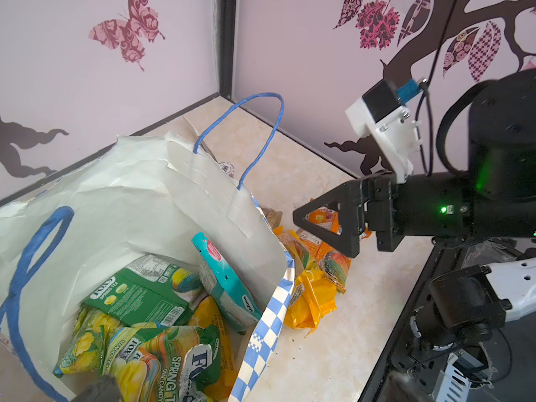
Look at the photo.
1. If the left and right halves of the photo were swapped, would the green packet at [139, 294] end up in the right half?
Yes
2. If a vertical line through the gripper splits the frame and I delete the piece lacking the green packet at [139, 294], is it the right or left piece that gets deleted?
Right
3. From which side should air be blown at the upright bag at [127, 200] to move it away from the photo's middle, left or right?
Right
